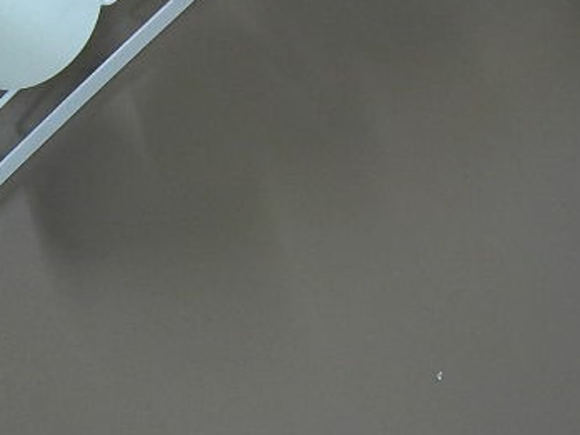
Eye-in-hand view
Question: What is the depth value of the spot at (57, 364)?
a: 407 millimetres b: 845 millimetres c: 196 millimetres d: 94 millimetres
Answer: a

Question: How long would a straight line from the spot at (180, 95) to the spot at (502, 180) be?
a: 101 millimetres b: 168 millimetres
Answer: b

Question: The spot at (180, 95) is how far from the camera?
a: 200 millimetres b: 404 millimetres
Answer: b

Question: What's the camera's distance to the spot at (502, 180)?
a: 1050 millimetres b: 1787 millimetres c: 617 millimetres d: 363 millimetres
Answer: d

